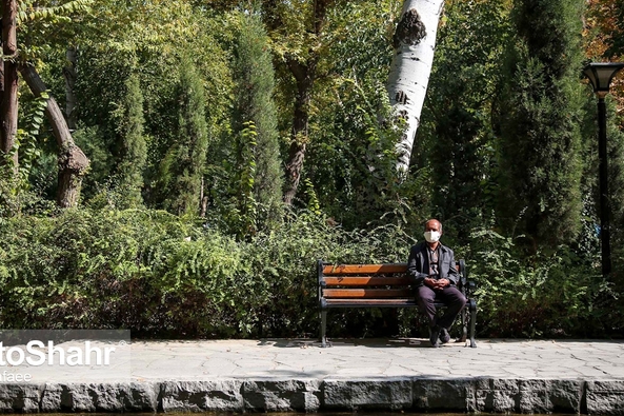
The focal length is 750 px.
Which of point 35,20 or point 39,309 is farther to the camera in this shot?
point 35,20

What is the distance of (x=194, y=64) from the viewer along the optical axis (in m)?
24.1

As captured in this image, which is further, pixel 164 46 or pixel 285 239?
pixel 164 46

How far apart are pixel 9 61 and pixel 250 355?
597 cm

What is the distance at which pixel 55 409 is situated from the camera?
19.9 ft

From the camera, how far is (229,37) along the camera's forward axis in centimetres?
2289

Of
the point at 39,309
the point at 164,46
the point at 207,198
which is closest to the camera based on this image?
the point at 39,309

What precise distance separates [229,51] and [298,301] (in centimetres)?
1820

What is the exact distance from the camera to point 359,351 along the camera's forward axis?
26.5 feet

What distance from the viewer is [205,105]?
25150 mm

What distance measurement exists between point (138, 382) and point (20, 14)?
7081mm

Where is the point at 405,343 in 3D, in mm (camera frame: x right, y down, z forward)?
(1080, 1567, 8704)

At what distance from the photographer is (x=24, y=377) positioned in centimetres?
633

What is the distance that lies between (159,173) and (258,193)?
9443 millimetres

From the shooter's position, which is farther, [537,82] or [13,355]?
[537,82]

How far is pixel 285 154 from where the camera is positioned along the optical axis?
86.6 feet

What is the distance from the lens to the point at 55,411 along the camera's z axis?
20.0 ft

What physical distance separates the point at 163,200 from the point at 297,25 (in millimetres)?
7172

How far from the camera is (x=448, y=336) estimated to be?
858 cm

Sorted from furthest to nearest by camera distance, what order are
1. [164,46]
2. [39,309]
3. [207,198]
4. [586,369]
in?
1. [207,198]
2. [164,46]
3. [39,309]
4. [586,369]

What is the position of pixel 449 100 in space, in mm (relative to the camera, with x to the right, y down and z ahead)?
(2259, -1761, 12276)

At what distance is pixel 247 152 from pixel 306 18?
43.4ft

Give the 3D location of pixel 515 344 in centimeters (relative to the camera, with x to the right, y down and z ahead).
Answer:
(232, 156, 866)
